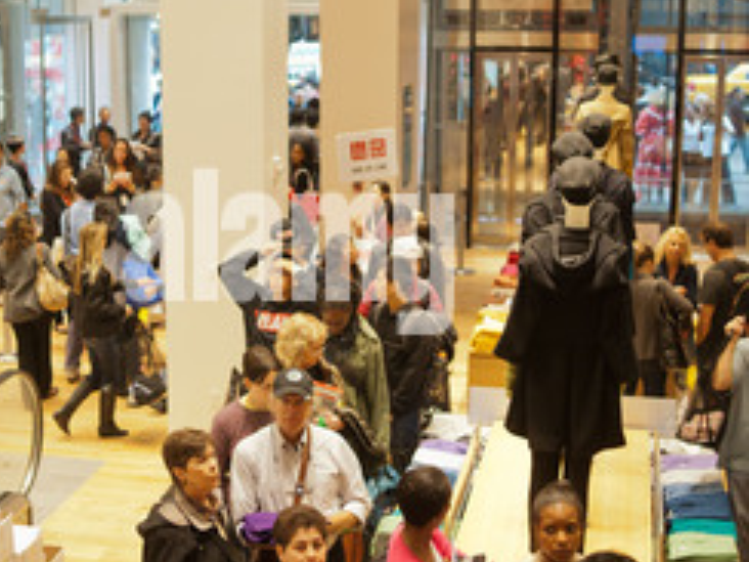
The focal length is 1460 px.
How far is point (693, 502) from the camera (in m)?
6.672
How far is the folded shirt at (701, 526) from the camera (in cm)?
642.4
